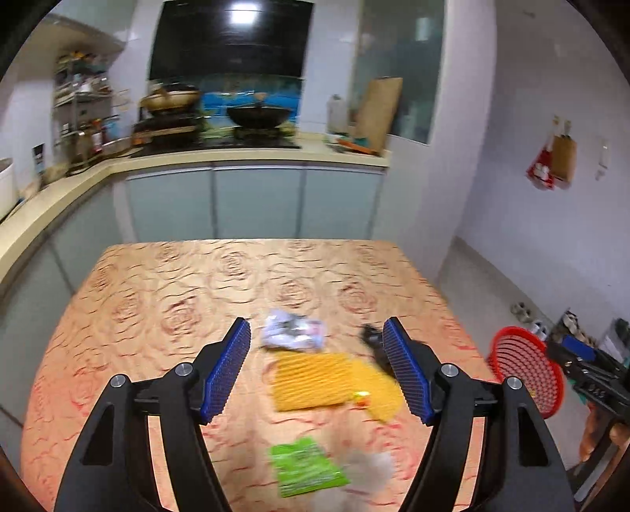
1. Before I go further, how long is the crumpled white wrapper @ (293, 331)? Measure in metres.
About 0.072 metres.
2. Which of these is closer to the viewer: the green packet @ (303, 467) or the rose-patterned tablecloth @ (158, 299)?
The green packet.
3. Distance of the black crumpled bag @ (370, 337) from the lens? Measure in metres.
About 0.291 metres.
4. Which one's nearer, the crumpled white wrapper @ (293, 331) or the kitchen counter @ (252, 156)?
The crumpled white wrapper.
